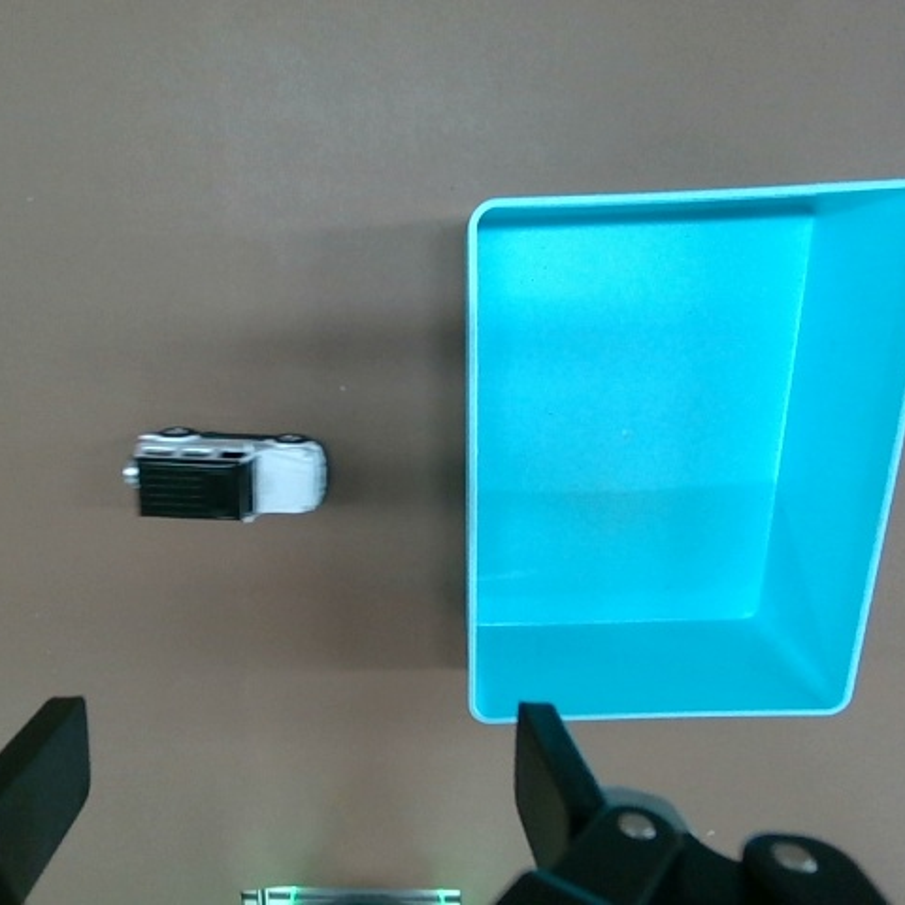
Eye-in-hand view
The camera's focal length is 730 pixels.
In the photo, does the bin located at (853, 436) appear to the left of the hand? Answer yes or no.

No.

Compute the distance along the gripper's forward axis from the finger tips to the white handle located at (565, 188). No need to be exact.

I don't see a white handle.

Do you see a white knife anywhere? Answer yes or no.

No.

